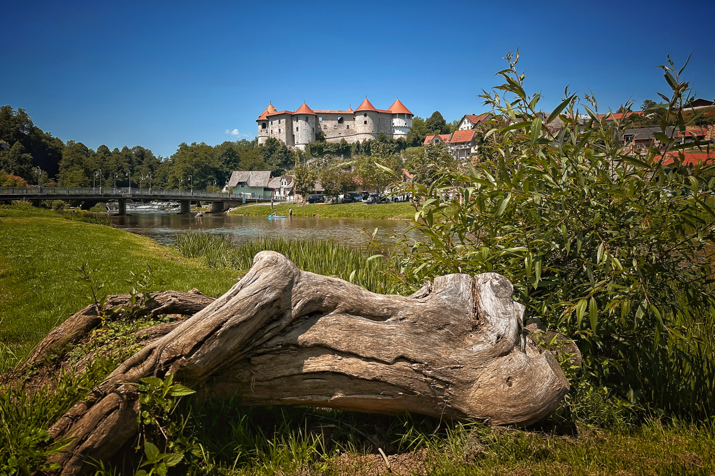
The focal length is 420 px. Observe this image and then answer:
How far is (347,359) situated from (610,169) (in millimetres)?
2723

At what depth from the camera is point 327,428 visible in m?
2.78

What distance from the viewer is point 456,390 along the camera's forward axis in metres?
2.60

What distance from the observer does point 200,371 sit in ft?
7.41

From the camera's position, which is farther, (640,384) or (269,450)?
(640,384)

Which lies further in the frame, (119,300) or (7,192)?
(7,192)

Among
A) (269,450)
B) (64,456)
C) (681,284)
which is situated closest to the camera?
(64,456)

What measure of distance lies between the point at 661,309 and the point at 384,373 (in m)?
2.41

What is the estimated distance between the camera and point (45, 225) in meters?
21.5

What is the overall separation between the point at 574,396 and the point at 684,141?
2006mm

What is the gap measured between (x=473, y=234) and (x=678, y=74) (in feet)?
5.52

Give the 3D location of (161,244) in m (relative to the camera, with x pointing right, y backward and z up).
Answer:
(-9.64, -20.64, -0.30)

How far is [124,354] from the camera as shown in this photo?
2539mm

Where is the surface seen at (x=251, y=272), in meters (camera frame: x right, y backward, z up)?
(-0.63, -2.48, -0.21)

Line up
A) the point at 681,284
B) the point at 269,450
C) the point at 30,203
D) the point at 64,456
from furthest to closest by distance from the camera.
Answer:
the point at 30,203
the point at 681,284
the point at 269,450
the point at 64,456

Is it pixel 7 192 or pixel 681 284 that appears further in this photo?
pixel 7 192

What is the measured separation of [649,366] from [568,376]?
29.6 inches

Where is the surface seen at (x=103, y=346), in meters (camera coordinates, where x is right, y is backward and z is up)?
(-1.63, -2.68, -0.70)

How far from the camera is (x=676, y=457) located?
236cm

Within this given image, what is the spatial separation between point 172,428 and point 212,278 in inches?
274

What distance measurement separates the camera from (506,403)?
101 inches

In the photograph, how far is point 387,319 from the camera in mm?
2729

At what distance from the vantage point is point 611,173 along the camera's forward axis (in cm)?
316
